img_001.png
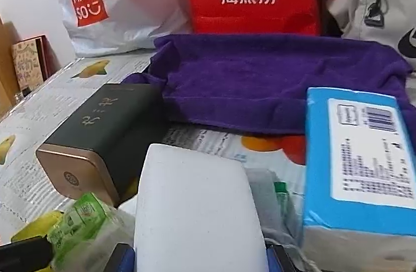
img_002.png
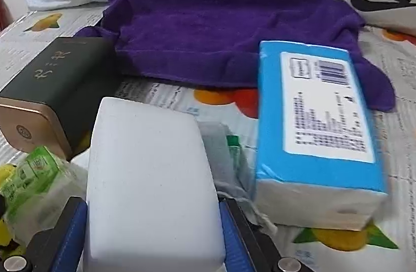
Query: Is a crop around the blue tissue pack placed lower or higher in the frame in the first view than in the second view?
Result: lower
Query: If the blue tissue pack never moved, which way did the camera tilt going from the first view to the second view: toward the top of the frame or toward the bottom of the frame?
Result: toward the bottom of the frame
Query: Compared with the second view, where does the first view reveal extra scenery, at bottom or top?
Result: top
